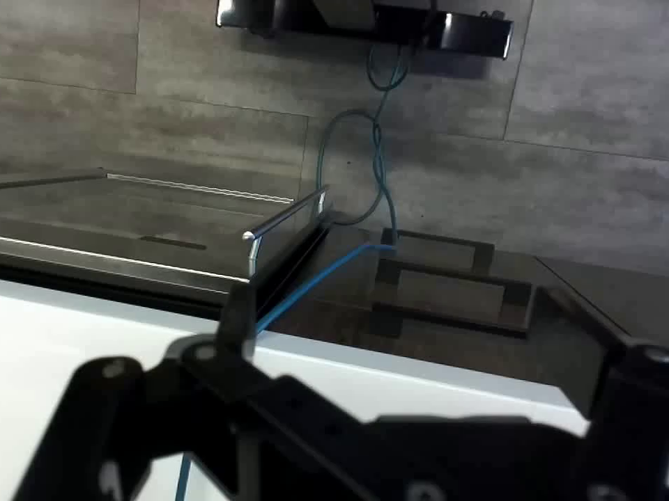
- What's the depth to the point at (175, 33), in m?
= 1.207
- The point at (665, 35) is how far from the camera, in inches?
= 44.3
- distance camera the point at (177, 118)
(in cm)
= 125.2
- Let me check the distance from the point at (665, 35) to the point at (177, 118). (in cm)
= 109.2
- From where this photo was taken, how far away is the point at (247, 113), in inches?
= 48.4
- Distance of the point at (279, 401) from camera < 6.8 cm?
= No
